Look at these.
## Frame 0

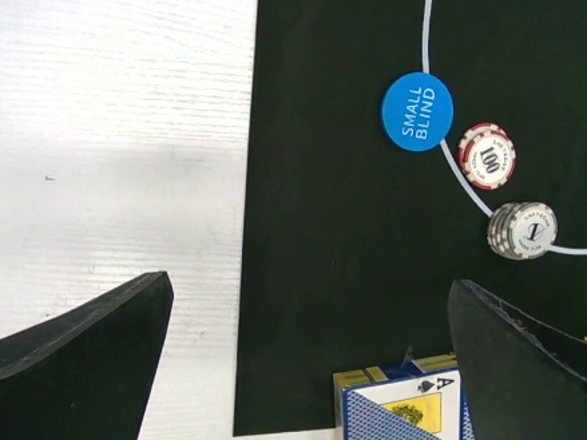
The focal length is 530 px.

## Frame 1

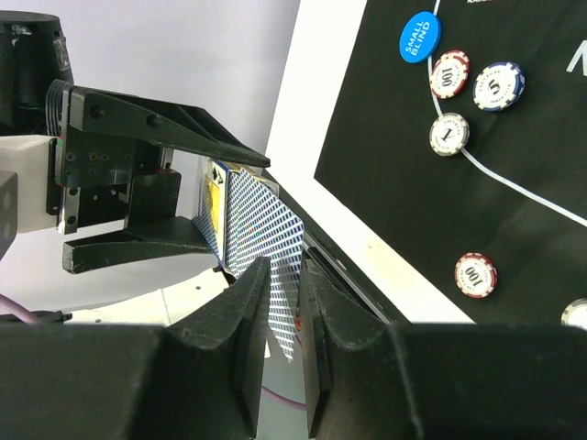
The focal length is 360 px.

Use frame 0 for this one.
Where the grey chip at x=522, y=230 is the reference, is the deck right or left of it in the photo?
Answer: Left.
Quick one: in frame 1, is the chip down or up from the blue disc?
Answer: Down.
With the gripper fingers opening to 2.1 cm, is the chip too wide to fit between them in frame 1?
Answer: Yes.
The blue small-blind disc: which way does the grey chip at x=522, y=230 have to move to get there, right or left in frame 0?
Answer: Left.
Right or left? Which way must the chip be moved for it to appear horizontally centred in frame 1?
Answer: Left.
